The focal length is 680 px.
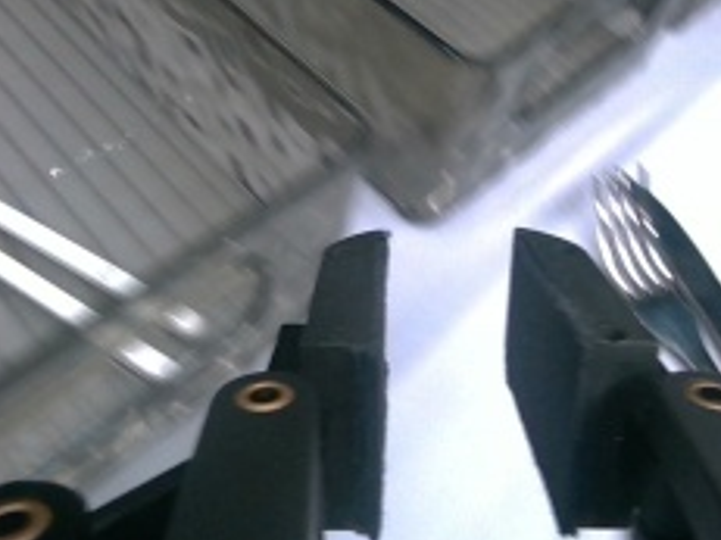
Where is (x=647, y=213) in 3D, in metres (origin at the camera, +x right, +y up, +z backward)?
(0.106, 0.021, -0.245)

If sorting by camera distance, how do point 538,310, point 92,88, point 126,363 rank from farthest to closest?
point 92,88 > point 126,363 > point 538,310

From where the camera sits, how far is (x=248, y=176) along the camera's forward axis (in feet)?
0.762

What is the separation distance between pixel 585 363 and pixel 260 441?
36 mm

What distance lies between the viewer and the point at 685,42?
1.006 ft

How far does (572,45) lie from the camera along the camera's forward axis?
216 mm

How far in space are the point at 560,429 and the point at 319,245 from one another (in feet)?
0.343

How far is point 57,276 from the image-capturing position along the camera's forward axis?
0.688 feet

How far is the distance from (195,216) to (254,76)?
5.0cm

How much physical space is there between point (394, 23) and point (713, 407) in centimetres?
14.0

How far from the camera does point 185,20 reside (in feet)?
0.716

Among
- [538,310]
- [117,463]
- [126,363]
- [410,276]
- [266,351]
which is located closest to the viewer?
[538,310]

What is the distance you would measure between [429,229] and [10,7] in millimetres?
186

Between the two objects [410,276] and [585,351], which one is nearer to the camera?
[585,351]

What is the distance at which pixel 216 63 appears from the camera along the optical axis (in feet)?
0.712

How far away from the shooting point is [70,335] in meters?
0.124

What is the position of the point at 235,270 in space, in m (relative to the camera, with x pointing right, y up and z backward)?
(-0.027, 0.000, -0.151)

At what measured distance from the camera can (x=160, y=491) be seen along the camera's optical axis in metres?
0.070

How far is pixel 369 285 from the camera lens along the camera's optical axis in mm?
92

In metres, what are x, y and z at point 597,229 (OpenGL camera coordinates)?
(0.087, 0.015, -0.244)

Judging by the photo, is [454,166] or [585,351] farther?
[454,166]

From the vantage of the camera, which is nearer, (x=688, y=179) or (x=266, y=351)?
(x=266, y=351)
